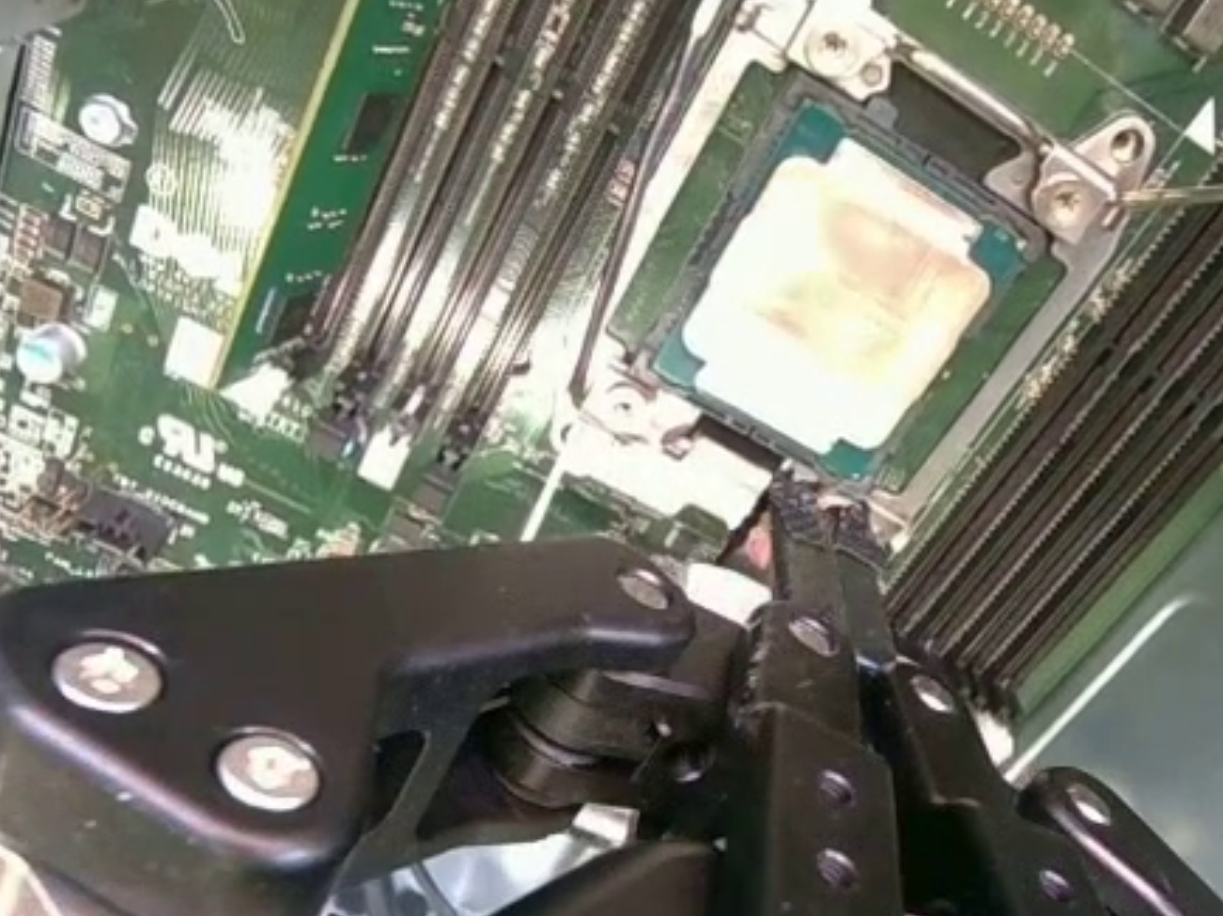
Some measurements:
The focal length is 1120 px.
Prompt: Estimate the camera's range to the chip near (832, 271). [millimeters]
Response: 190 millimeters

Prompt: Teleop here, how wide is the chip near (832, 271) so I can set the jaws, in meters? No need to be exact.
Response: 0.04 meters

